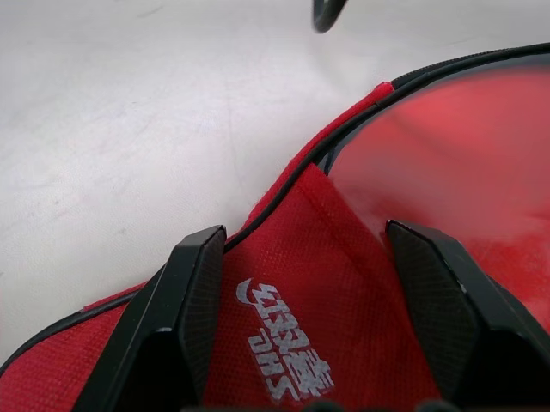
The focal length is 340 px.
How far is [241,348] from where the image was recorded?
8.4 cm

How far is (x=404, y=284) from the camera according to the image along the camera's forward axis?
0.090 meters

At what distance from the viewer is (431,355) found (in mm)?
74

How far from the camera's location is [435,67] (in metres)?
0.127

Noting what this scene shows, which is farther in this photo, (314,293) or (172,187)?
(172,187)

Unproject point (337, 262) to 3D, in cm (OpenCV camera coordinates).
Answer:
(1.9, 1.6, 9.8)

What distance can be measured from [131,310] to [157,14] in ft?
0.581

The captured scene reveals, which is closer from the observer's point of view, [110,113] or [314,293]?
[314,293]

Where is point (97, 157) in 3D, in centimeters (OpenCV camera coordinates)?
(-7.4, -2.1, 14.4)

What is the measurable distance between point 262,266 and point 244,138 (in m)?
0.071

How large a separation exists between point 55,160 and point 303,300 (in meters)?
0.119

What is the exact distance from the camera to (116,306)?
103 mm

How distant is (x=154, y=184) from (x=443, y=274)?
0.363 ft

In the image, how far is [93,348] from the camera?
82mm

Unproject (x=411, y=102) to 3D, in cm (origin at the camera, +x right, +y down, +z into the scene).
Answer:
(5.0, -3.7, 11.9)

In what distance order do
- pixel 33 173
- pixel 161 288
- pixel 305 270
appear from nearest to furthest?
pixel 161 288 → pixel 305 270 → pixel 33 173

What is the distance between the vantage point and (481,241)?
10.1 centimetres

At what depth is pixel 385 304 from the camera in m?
0.090

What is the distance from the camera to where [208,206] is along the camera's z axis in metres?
0.133

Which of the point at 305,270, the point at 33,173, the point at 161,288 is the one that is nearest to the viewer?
the point at 161,288

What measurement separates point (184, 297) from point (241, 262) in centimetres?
3.4

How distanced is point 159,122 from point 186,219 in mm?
54
